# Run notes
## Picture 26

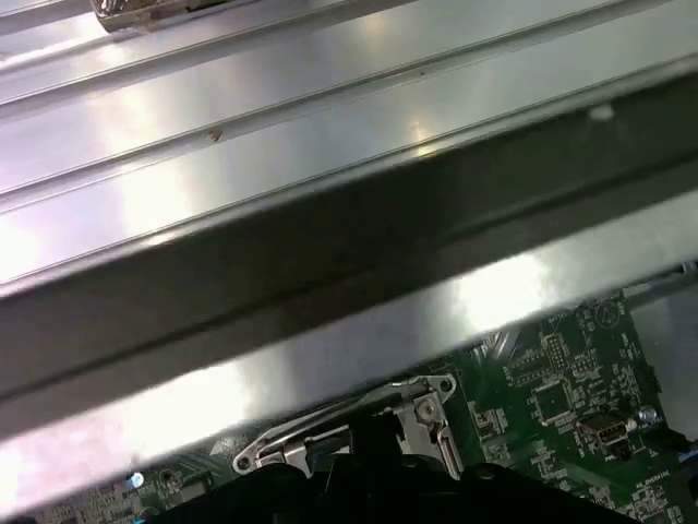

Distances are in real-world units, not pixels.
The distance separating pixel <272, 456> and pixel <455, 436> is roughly 82 mm.
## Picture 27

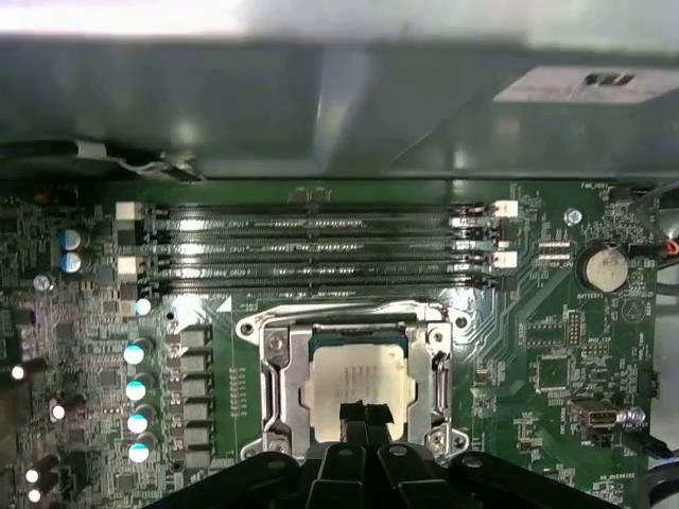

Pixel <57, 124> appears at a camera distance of 109 mm.
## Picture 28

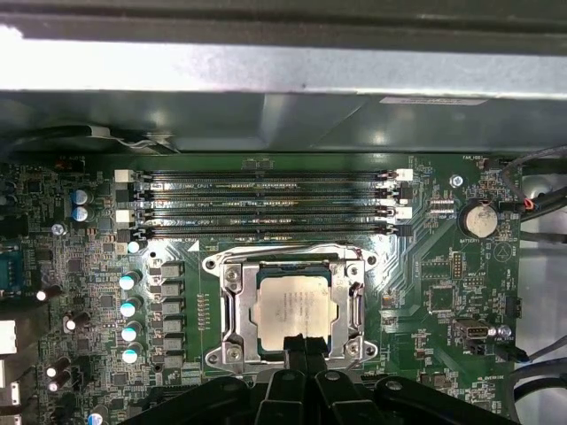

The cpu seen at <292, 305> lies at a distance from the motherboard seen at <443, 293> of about 96 mm.
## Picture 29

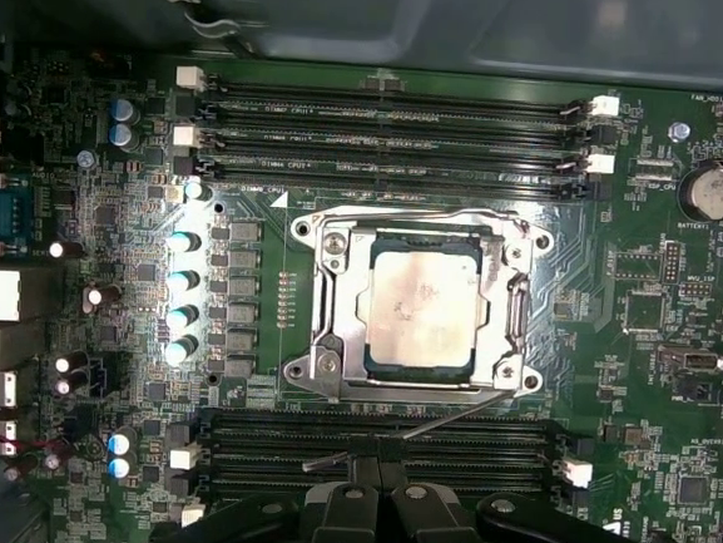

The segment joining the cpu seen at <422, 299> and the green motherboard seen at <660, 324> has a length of 102 mm.
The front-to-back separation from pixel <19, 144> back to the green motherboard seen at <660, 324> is 37 mm.
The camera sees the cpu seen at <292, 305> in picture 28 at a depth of 201 mm.
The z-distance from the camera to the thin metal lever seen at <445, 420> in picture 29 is 200 mm.
